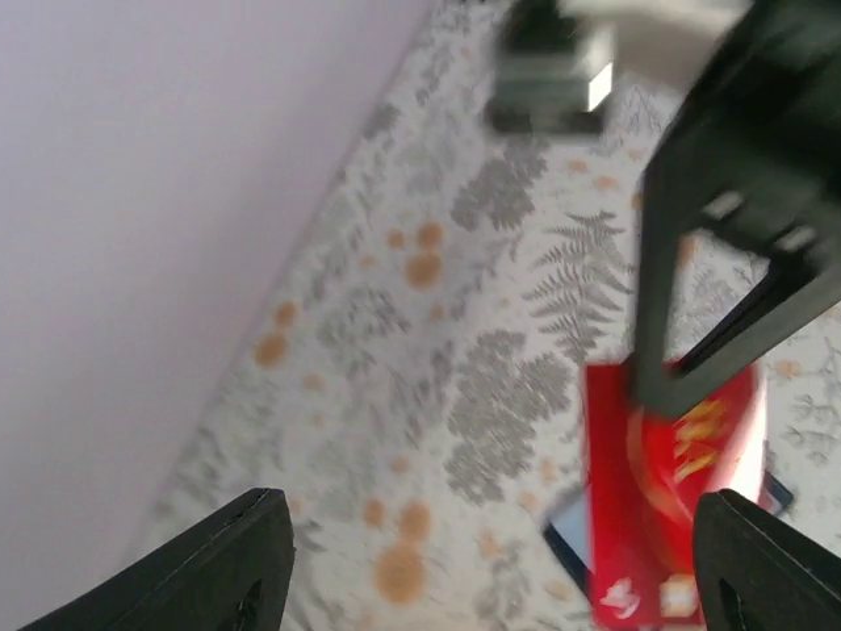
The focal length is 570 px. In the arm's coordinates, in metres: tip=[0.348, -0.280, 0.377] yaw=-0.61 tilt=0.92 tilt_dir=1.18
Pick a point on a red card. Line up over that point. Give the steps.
Red card: at (657, 463)
Spot straight below the gripper: (583, 552)
Error right in the image ≈ 0.027 m
Error up in the image ≈ 0.025 m
Image right, in the arm's axes = (cos(yaw), sin(yaw)) = (cos(-0.61), sin(-0.61)) = (0.820, -0.573)
Image up, in the arm's axes = (-sin(yaw), cos(yaw)) = (0.573, 0.820)
Move = error right * image right + error up * image up = 0.027 * (0.820, -0.573) + 0.025 * (0.573, 0.820) = (0.036, 0.005) m
New position = tip + move = (0.348, -0.280) + (0.036, 0.005) = (0.384, -0.275) m
Length of the move = sqrt(0.036^2 + 0.005^2) = 0.036 m
Lined up already (within 0.02 m)? 0.036 >= 0.02, so no
